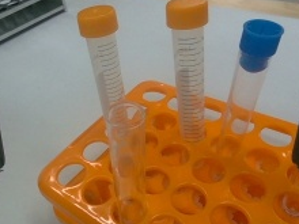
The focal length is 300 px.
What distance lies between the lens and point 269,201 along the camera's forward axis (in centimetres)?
15.3

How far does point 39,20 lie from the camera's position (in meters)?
0.480

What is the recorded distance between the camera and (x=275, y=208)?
0.151 metres

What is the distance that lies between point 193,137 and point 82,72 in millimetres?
208

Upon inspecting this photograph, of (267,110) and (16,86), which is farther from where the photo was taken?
(16,86)

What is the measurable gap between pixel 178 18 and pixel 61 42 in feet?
1.025

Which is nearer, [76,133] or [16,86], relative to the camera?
[76,133]

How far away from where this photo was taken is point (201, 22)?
14.7 centimetres

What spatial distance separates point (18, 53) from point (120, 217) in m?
0.338

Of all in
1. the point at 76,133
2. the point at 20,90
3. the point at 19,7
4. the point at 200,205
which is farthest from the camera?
the point at 19,7

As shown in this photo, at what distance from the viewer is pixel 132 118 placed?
11.4 cm

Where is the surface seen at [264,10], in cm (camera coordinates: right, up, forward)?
(18.2, 16.3, 48.3)

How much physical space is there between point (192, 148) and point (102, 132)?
0.061m

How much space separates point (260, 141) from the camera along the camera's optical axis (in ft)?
0.603

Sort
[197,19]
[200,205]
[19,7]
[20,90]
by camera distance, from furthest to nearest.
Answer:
1. [19,7]
2. [20,90]
3. [200,205]
4. [197,19]

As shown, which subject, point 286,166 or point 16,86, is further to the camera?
point 16,86

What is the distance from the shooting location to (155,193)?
0.166 m

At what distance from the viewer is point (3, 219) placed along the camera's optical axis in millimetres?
210

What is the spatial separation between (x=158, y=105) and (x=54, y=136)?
11.3cm

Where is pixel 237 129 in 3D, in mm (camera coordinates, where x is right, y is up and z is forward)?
(48, -10, 168)

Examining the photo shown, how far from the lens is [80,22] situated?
0.151 metres

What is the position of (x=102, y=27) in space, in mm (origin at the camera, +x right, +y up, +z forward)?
(-24, 44, 151)
